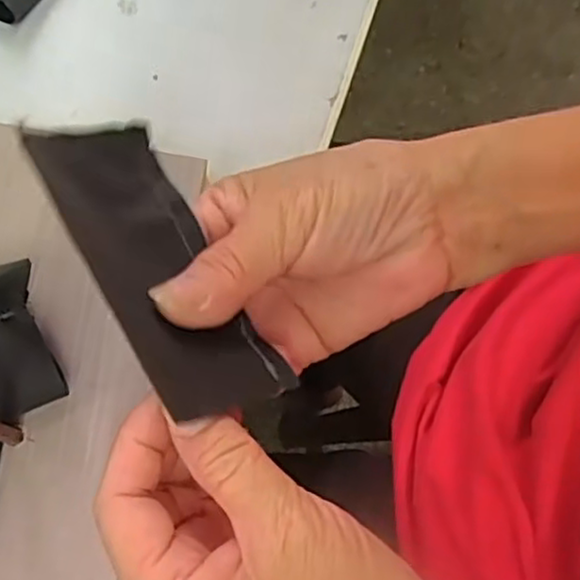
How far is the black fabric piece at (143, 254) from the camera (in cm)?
23.0
